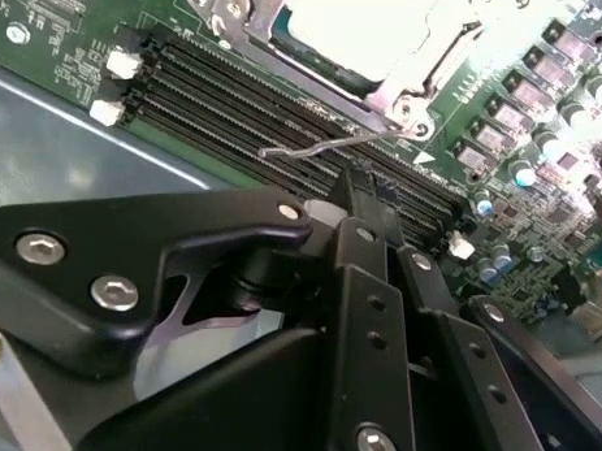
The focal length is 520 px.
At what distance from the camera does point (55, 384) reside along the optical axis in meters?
0.068

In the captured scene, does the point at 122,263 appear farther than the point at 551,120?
No

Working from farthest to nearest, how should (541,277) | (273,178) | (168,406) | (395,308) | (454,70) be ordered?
1. (541,277)
2. (273,178)
3. (454,70)
4. (395,308)
5. (168,406)

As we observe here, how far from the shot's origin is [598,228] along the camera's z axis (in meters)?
0.221

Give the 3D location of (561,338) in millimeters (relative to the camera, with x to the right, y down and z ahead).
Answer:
(122, 53, 235)

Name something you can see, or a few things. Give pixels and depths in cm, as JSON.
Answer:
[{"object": "motherboard", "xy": [533, 91], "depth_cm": 18.2}]

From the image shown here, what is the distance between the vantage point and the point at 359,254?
0.356 feet

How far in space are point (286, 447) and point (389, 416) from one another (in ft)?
0.046

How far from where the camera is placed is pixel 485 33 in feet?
0.579

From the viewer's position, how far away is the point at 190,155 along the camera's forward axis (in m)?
0.213

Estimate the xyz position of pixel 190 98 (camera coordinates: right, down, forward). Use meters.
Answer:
(-0.042, -0.049, 0.199)

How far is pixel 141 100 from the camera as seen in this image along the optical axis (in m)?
0.194

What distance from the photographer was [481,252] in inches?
9.13

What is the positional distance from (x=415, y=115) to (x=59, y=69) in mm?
135

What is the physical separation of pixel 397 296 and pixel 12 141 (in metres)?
0.148

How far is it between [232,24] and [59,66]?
7.0cm

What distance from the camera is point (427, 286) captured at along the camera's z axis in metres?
0.113
